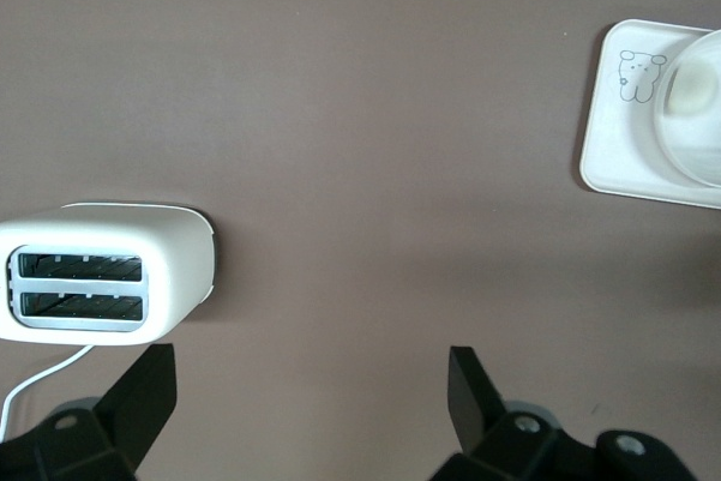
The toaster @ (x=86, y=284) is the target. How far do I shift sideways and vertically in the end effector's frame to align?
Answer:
Left by 264 mm, down by 60 mm
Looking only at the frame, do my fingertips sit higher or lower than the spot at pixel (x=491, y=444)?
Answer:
Higher
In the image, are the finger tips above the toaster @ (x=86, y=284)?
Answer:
No
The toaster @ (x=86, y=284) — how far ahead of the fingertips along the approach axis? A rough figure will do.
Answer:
About 329 mm
